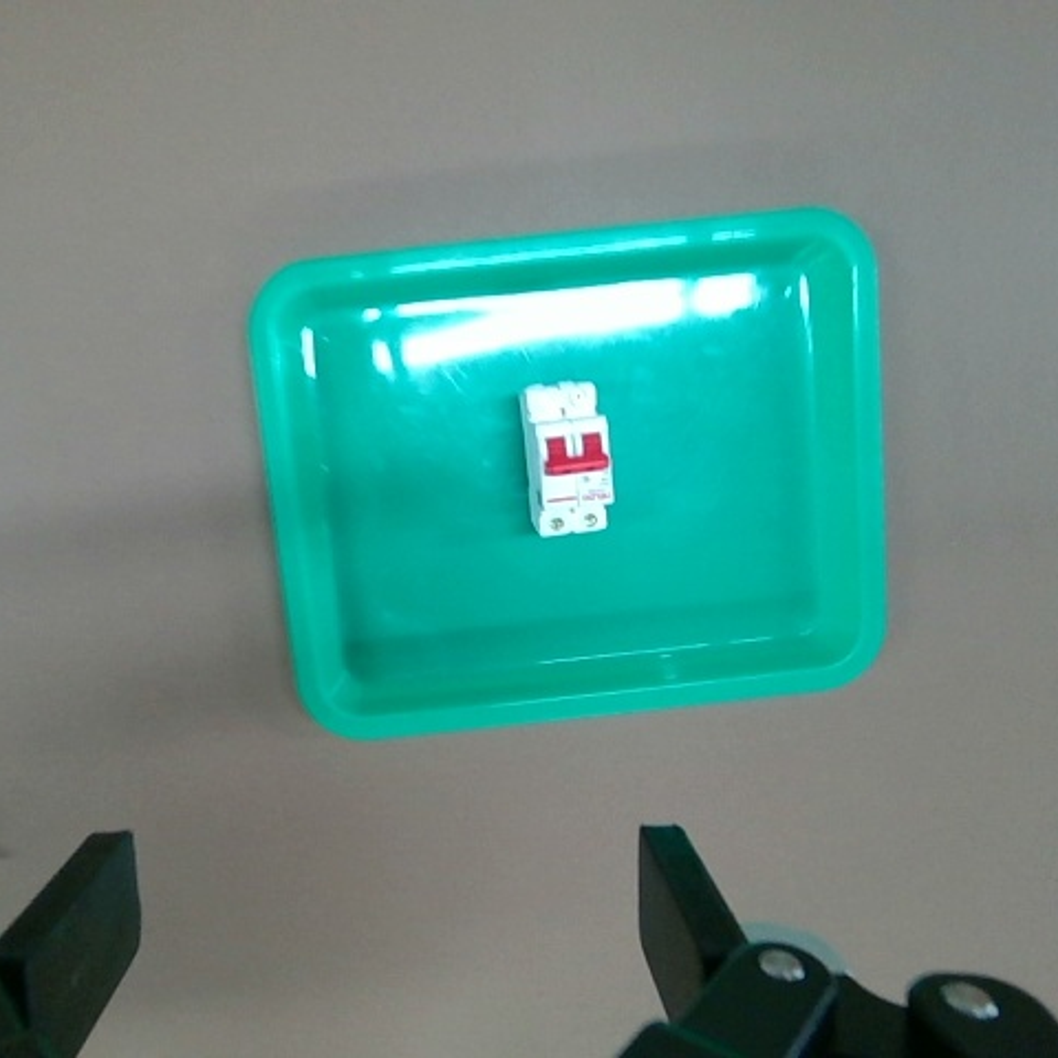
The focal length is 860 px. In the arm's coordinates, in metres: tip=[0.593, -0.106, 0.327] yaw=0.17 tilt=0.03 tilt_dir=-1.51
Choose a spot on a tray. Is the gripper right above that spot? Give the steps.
Tray: at (393, 552)
Going straight down, the gripper lands at: (421, 553)
Error right in the picture ≈ -0.016 m
Error up in the picture ≈ 0.001 m
Picture right, in the arm's axes = (cos(yaw), sin(yaw)) = (cos(0.17), sin(0.17)) = (0.986, 0.169)
Picture up, in the arm's axes = (-sin(yaw), cos(yaw)) = (-0.169, 0.986)
Move = error right * picture right + error up * picture up = -0.016 * (0.986, 0.169) + 0.001 * (-0.169, 0.986) = (-0.016, -0.002) m
Target = tip + move = (0.593, -0.106) + (-0.016, -0.002) = (0.577, -0.108) m
Length of the move = sqrt((-0.016)^2 + (-0.002)^2) = 0.016 m
Lined up (within 0.02 m)? 0.016 < 0.02, so yes
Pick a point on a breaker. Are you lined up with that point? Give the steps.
Breaker: at (571, 457)
Going straight down, the gripper lands at: (421, 553)
Error right in the picture ≈ 0.076 m
Error up in the picture ≈ 0.058 m
Picture right, in the arm's axes = (cos(yaw), sin(yaw)) = (cos(0.17), sin(0.17)) = (0.986, 0.169)
Picture up, in the arm's axes = (-sin(yaw), cos(yaw)) = (-0.169, 0.986)
Move = error right * picture right + error up * picture up = 0.076 * (0.986, 0.169) + 0.058 * (-0.169, 0.986) = (0.065, 0.070) m
Target = tip + move = (0.593, -0.106) + (0.065, 0.070) = (0.658, -0.036) m
Length of the move = sqrt(0.065^2 + 0.070^2) = 0.096 m
Lined up (within 0.02 m)? 0.096 >= 0.02, so no
